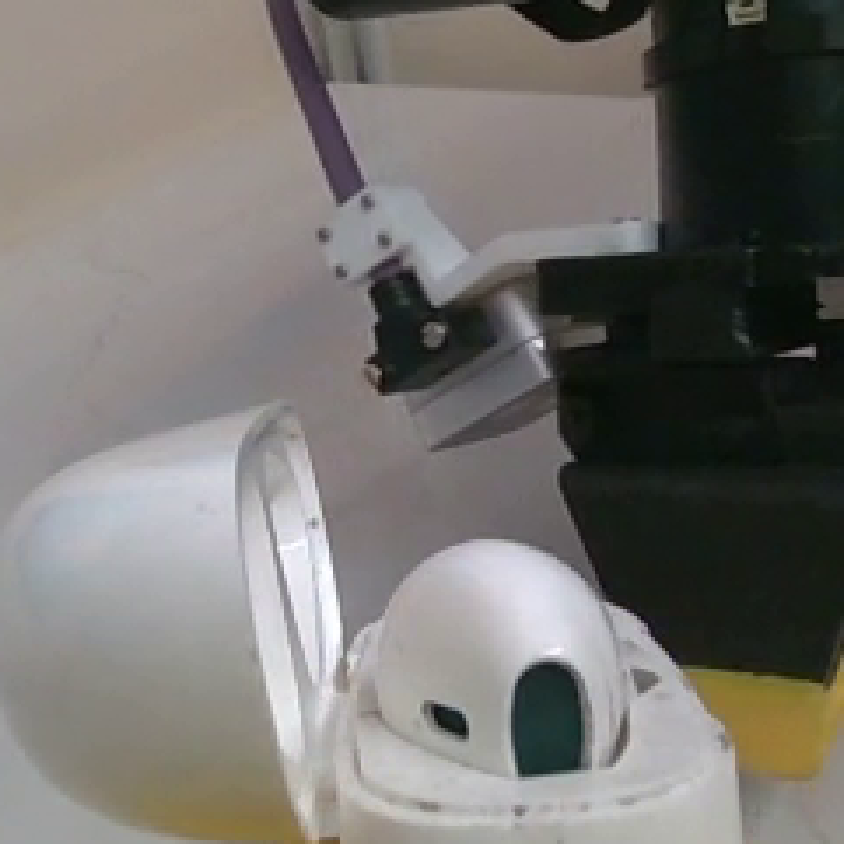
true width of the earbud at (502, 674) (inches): 0.5
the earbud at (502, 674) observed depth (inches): 2.6
